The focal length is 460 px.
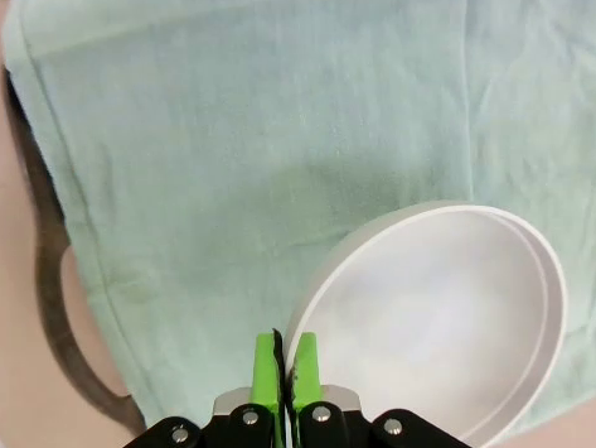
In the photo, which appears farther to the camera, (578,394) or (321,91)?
(578,394)

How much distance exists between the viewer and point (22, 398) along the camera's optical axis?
0.226 m

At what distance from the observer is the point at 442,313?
7.04 inches

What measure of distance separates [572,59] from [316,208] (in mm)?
160

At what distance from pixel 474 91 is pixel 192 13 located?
0.437ft

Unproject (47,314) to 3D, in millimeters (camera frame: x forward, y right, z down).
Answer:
(178, -110, 39)

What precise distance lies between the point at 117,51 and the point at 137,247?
87mm

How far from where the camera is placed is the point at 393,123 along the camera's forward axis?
20.2cm

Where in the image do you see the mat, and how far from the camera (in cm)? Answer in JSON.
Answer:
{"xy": [342, 86], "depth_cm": 19.1}

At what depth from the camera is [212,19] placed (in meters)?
0.167

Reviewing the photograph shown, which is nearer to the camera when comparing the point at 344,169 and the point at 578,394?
the point at 344,169

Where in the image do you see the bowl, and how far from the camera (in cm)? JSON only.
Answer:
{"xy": [442, 313], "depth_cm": 17.9}

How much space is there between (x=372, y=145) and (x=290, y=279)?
0.243 ft

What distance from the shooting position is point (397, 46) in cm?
18.7

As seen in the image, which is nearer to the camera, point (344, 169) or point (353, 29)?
point (353, 29)

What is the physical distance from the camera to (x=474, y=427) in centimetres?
17.9

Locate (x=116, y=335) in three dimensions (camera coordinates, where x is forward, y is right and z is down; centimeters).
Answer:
(21.0, -9.0, 5.4)

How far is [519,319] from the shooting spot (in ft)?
0.569

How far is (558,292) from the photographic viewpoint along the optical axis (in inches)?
6.30
